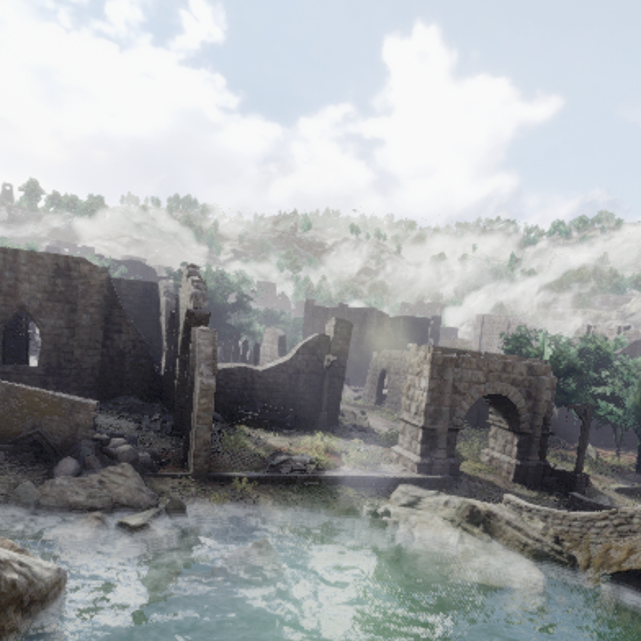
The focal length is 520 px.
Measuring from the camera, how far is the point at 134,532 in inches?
596

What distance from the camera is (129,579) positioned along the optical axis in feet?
47.3

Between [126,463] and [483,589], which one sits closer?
[483,589]

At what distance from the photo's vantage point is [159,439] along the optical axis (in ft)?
75.4

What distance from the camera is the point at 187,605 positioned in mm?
13417

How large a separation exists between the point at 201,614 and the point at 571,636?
10.9 meters

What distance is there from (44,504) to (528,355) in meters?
30.6

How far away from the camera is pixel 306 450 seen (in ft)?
79.8

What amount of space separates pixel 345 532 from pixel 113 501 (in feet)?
25.3

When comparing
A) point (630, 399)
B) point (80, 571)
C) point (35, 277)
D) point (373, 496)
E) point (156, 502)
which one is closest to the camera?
point (80, 571)

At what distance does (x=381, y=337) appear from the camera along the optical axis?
3038 inches

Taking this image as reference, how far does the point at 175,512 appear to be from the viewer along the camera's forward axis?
1712 centimetres

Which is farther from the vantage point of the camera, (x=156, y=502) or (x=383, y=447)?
(x=383, y=447)

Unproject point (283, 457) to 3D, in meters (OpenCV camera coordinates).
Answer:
(-1.55, 6.09, 22.58)

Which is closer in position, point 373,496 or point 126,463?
point 126,463

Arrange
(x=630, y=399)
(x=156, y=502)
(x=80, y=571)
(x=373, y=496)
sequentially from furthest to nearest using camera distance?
1. (x=630, y=399)
2. (x=373, y=496)
3. (x=156, y=502)
4. (x=80, y=571)

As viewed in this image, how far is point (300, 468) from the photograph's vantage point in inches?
855

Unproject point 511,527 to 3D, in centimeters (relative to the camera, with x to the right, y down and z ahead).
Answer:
(709, 772, 1792)

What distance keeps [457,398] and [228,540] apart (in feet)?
41.9

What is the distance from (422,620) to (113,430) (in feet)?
49.9

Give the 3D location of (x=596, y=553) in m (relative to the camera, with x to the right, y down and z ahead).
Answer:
(9.30, 7.87, 15.82)

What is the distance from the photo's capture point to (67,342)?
28.7 m

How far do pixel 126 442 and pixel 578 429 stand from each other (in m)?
45.2
